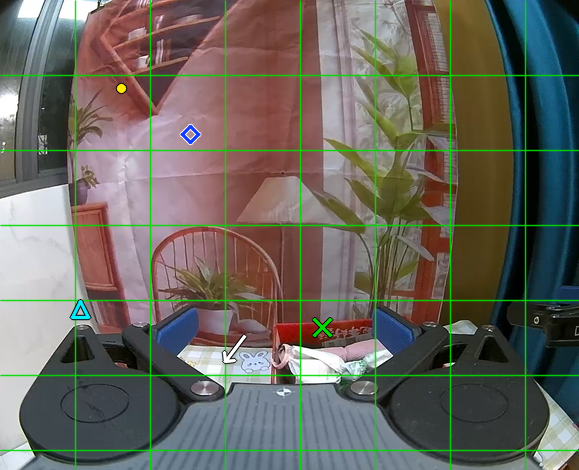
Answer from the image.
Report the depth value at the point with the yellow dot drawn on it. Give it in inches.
~23.0 inches.
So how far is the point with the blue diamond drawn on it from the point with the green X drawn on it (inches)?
~22.6 inches.
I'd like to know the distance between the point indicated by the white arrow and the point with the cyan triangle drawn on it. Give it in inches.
~28.8 inches.
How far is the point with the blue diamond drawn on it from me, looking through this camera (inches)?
~24.9 inches.
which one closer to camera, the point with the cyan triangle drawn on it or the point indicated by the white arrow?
The point indicated by the white arrow.
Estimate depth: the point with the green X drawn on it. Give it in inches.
~21.7 inches.
